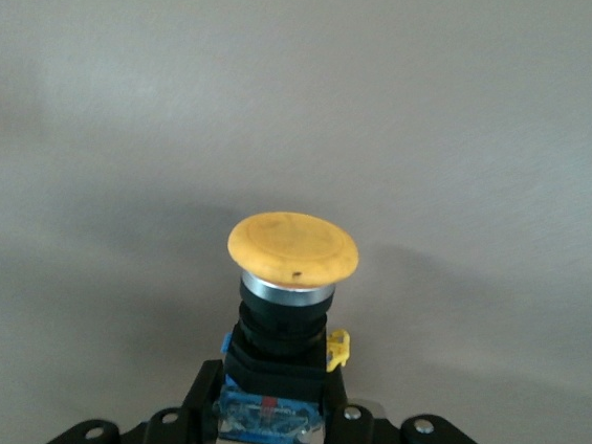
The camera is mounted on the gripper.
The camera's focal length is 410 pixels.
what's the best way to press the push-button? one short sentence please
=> push straight down on the middle of its broad round top with steady, even force.
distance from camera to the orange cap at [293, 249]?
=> About 12.3cm
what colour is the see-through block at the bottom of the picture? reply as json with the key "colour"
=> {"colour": "blue"}
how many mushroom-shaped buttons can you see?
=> just one
